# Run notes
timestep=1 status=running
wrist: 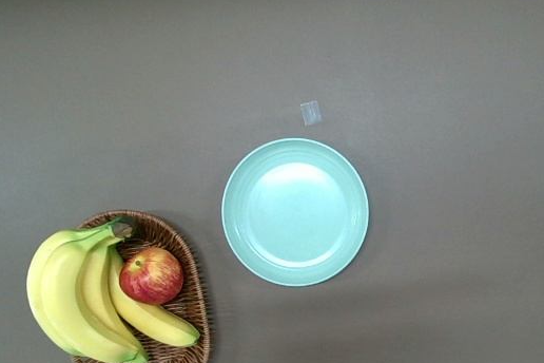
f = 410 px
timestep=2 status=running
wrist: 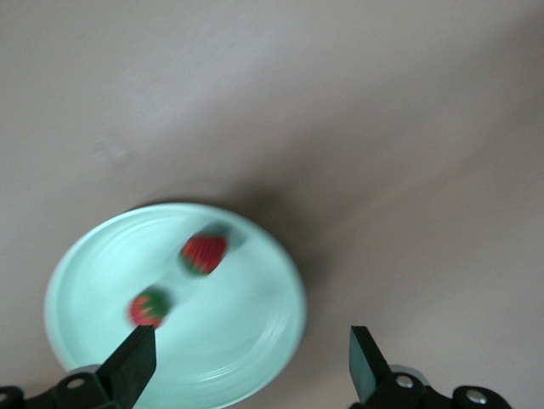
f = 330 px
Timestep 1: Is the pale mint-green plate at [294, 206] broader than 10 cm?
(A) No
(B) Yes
(B)
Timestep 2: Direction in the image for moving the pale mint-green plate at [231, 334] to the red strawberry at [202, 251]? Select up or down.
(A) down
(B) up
(B)
